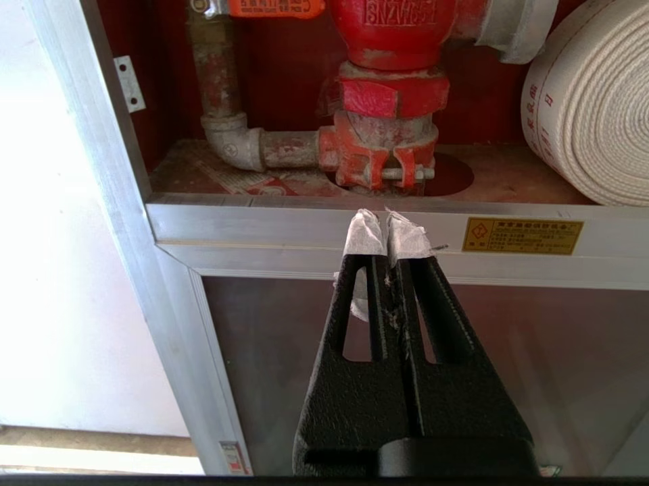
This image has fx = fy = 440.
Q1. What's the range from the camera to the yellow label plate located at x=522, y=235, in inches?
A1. about 14 inches

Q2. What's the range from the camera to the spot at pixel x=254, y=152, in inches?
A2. about 16 inches

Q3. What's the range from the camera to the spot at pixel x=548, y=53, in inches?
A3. about 14 inches

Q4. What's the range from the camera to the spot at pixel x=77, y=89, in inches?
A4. about 13 inches

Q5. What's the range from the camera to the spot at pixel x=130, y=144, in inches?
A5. about 14 inches

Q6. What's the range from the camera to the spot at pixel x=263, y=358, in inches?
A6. about 19 inches

